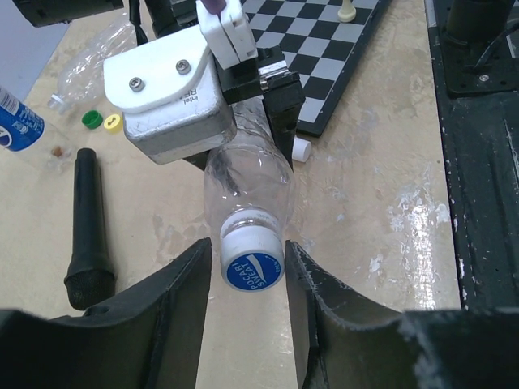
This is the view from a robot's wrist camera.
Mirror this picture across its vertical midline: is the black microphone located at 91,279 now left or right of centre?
right

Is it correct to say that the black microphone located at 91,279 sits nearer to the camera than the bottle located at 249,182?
no

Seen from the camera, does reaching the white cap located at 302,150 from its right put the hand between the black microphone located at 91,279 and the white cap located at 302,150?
no

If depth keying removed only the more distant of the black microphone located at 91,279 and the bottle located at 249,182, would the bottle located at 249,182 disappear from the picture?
no

